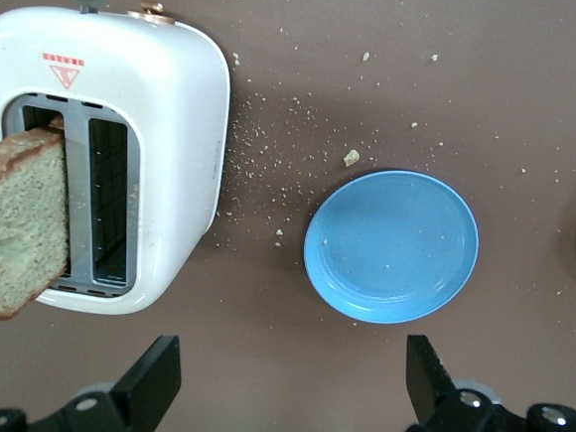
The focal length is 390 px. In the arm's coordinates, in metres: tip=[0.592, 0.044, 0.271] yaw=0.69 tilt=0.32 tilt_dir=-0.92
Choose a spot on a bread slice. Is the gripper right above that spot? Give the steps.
Bread slice: at (32, 166)
Spot straight below the gripper: (311, 154)
Gap right in the picture: about -0.165 m
Gap up in the picture: about 0.052 m, ignoring height (the point only appears below the landing spot because of the viewpoint)
Picture right, in the arm's axes = (cos(yaw), sin(yaw)) = (cos(0.69), sin(0.69)) = (0.771, 0.637)
Picture up, in the arm's axes = (-sin(yaw), cos(yaw)) = (-0.637, 0.771)
Move = gap right * picture right + gap up * picture up = -0.165 * (0.771, 0.637) + 0.052 * (-0.637, 0.771) = (-0.160, -0.065) m
Goal = tip + move = (0.592, 0.044) + (-0.160, -0.065) = (0.432, -0.021) m
Distance to move = sqrt((-0.160)^2 + (-0.065)^2) = 0.173 m
Lined up (within 0.02 m)? 0.173 >= 0.02, so no
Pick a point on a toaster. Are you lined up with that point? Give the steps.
Toaster: at (135, 81)
Spot straight below the gripper: (311, 154)
Gap right in the picture: about -0.102 m
Gap up in the picture: about 0.097 m
Picture right, in the arm's axes = (cos(yaw), sin(yaw)) = (cos(0.69), sin(0.69)) = (0.771, 0.637)
Picture up, in the arm's axes = (-sin(yaw), cos(yaw)) = (-0.637, 0.771)
Move = gap right * picture right + gap up * picture up = -0.102 * (0.771, 0.637) + 0.097 * (-0.637, 0.771) = (-0.140, 0.010) m
Goal = tip + move = (0.592, 0.044) + (-0.140, 0.010) = (0.452, 0.054) m
Distance to move = sqrt((-0.140)^2 + 0.010^2) = 0.140 m
Lined up (within 0.02 m)? 0.140 >= 0.02, so no
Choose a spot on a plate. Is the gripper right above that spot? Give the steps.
Plate: at (391, 242)
Spot straight below the gripper: (311, 154)
Gap right in the picture: about 0.091 m
Gap up in the picture: about -0.107 m
Picture right, in the arm's axes = (cos(yaw), sin(yaw)) = (cos(0.69), sin(0.69)) = (0.771, 0.637)
Picture up, in the arm's axes = (-sin(yaw), cos(yaw)) = (-0.637, 0.771)
Move = gap right * picture right + gap up * picture up = 0.091 * (0.771, 0.637) + (-0.107) * (-0.637, 0.771) = (0.138, -0.025) m
Goal = tip + move = (0.592, 0.044) + (0.138, -0.025) = (0.730, 0.019) m
Distance to move = sqrt(0.138^2 + (-0.025)^2) = 0.140 m
Lined up (within 0.02 m)? 0.140 >= 0.02, so no
